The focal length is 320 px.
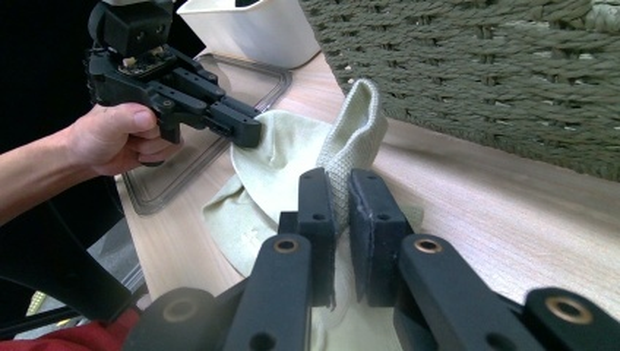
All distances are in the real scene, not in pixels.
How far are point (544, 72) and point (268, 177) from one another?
0.163m

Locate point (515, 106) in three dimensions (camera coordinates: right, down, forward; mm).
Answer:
(90, -30, 138)

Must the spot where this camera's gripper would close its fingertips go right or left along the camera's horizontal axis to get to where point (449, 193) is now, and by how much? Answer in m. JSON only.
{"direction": "right", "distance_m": 0.062}

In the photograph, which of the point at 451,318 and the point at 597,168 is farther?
the point at 597,168

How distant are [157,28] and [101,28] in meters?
0.038

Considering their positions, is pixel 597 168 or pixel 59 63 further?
pixel 59 63

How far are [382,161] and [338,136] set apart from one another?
7.4 cm

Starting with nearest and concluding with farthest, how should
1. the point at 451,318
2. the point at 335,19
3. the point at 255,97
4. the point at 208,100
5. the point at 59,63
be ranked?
the point at 451,318 → the point at 335,19 → the point at 208,100 → the point at 255,97 → the point at 59,63

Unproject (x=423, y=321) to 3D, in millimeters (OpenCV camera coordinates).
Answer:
(24, 31, 66)

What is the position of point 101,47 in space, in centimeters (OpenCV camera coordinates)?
(-15.4, -9.4, 23.3)

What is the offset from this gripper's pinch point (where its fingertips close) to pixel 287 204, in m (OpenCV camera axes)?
(-0.023, 0.012, 0.090)

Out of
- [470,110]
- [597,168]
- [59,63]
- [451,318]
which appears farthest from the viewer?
[59,63]

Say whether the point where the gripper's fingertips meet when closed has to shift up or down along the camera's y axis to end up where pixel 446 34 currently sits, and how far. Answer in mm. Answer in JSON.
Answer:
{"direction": "up", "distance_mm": 67}

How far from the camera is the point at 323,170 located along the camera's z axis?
0.360ft

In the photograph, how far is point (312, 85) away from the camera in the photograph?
11.72 inches

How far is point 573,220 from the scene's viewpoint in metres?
0.127

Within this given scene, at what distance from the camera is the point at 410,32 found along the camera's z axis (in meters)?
0.151

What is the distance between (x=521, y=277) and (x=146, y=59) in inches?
10.88

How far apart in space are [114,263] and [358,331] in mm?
1616

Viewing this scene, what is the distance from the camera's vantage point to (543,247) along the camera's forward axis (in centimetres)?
12.6

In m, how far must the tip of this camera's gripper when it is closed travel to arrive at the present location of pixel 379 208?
0.034

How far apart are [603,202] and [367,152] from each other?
0.314 ft

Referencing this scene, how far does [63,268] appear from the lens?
432mm

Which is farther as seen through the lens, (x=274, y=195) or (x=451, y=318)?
(x=274, y=195)

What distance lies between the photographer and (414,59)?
0.531 ft

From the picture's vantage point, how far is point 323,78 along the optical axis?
0.971 feet

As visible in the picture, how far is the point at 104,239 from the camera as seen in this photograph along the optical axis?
1612 millimetres
